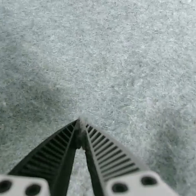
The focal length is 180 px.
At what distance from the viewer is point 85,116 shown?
0.199 meters

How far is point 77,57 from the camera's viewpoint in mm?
232

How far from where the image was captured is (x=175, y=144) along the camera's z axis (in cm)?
20.4

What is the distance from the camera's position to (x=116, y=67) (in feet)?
0.766

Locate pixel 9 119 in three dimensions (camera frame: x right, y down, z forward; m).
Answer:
(-0.092, 0.022, 0.187)

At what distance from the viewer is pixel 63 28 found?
0.816ft

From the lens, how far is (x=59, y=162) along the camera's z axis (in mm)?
92

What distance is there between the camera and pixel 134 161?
0.290ft

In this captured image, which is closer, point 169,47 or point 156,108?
point 156,108

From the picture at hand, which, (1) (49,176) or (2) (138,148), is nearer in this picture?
(1) (49,176)

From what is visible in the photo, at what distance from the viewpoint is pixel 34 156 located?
92 mm

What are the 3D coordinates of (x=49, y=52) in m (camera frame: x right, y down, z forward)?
(-0.060, -0.057, 0.229)

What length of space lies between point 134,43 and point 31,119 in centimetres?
16.5

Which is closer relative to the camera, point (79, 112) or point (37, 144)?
point (37, 144)

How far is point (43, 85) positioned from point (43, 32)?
3.13 inches

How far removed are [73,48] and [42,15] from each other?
71 millimetres

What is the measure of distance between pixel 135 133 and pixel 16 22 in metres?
0.207
